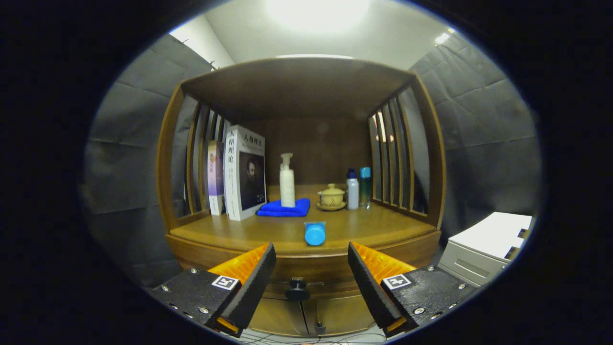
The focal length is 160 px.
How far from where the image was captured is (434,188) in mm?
251

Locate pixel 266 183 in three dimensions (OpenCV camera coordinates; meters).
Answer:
(-0.175, 0.020, 0.614)

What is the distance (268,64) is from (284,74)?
2.18 inches

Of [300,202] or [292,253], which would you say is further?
[300,202]

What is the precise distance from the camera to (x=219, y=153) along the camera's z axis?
43.8 cm

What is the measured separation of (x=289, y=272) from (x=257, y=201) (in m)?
0.338

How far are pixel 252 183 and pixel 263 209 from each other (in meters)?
0.100

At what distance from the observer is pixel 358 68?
28.0cm

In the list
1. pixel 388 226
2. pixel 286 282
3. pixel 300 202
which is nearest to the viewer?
pixel 286 282

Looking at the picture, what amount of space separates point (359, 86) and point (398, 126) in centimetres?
17.6

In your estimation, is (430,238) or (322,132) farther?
(322,132)

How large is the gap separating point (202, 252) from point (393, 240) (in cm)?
34.9

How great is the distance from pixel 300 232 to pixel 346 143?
0.464 meters

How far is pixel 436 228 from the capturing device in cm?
22.7

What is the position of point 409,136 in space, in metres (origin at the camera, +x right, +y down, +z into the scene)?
(0.259, -0.127, 0.341)

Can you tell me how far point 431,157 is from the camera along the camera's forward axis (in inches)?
10.16

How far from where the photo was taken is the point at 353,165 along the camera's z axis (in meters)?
0.628

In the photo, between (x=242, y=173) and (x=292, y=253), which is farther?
(x=242, y=173)

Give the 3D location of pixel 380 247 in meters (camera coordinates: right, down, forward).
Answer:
(0.114, 0.129, 0.217)

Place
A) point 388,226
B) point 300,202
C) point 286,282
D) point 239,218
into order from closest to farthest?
point 286,282, point 388,226, point 239,218, point 300,202

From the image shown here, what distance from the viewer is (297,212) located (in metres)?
0.444

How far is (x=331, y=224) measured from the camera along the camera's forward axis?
0.350 metres

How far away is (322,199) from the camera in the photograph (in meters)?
0.499
